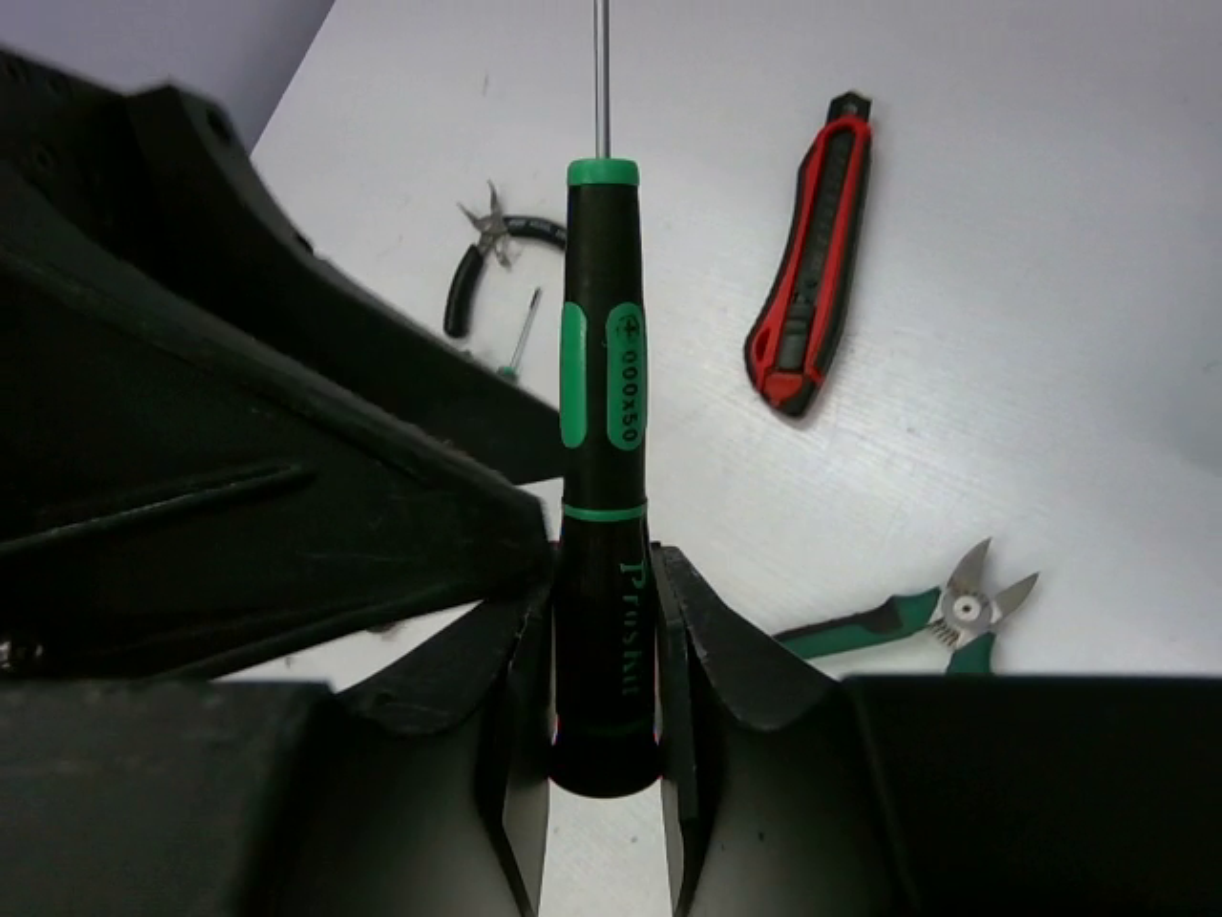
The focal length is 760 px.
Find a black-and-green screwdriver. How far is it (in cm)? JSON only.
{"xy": [604, 597], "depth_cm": 11.2}
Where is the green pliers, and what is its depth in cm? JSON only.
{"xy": [957, 612], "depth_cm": 28.6}
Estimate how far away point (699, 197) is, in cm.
39.2
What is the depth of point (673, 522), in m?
0.36
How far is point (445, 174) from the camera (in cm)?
47.7
